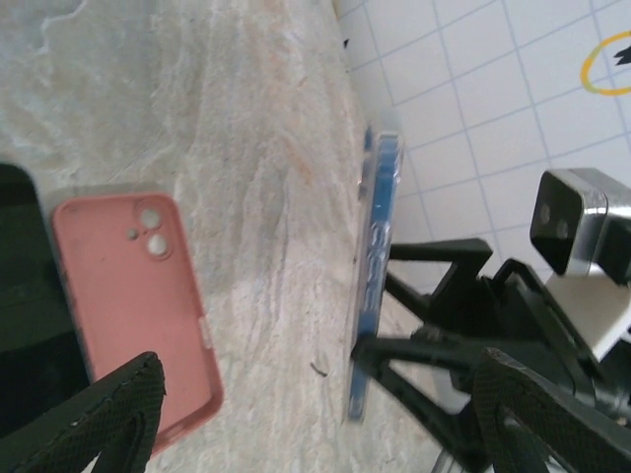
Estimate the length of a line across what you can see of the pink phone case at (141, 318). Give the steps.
Real size ≈ 7.4 cm
Edges: (82, 334), (201, 303)
Size in pixels = √((201 - 82)² + (334 - 303)²) = 123 px
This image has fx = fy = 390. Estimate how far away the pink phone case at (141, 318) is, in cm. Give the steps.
Distance from the camera = focal length · real size / size in pixels = 390 · 7.4 / 123 = 23.5 cm
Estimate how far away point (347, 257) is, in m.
0.432
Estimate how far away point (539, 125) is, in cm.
48.6
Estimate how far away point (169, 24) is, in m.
0.297
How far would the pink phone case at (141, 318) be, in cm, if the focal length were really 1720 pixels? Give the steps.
Distance from the camera = focal length · real size / size in pixels = 1720 · 7.4 / 123 = 103.5 cm
